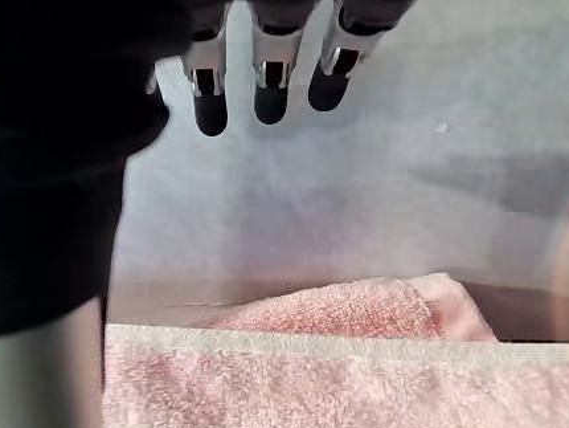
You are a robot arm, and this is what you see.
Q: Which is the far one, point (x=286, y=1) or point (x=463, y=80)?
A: point (x=463, y=80)
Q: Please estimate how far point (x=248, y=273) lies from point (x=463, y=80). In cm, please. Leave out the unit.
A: 13.5
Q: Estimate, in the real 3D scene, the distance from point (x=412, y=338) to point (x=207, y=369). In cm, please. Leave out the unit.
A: 10.4
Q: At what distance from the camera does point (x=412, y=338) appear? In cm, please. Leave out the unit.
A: 20.3
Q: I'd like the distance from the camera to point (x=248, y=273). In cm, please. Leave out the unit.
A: 21.2
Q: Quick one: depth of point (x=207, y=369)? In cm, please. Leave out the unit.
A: 21.0
